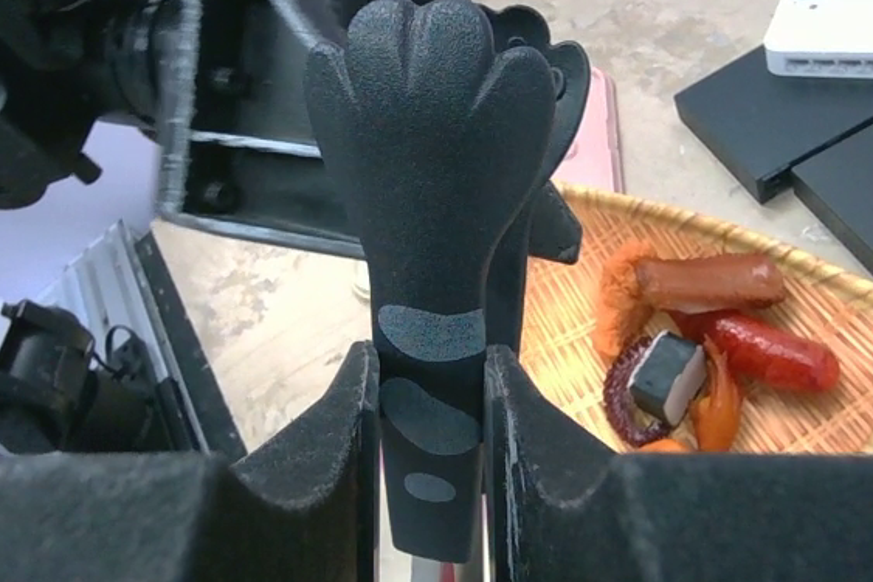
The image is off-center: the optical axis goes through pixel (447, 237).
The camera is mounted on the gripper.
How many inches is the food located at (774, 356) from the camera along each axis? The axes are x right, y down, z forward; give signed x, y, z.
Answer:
(6.4, 2.3, 13.0)
